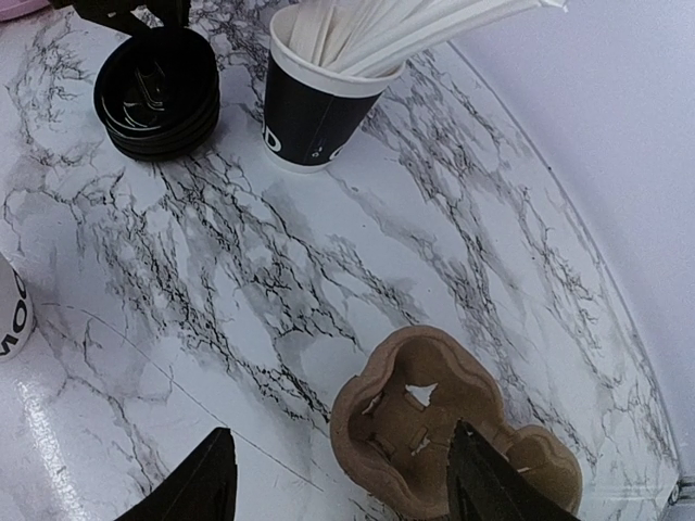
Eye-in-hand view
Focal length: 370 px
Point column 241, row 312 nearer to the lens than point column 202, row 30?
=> Yes.
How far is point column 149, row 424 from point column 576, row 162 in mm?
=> About 525 mm.
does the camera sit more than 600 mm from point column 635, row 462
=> No.
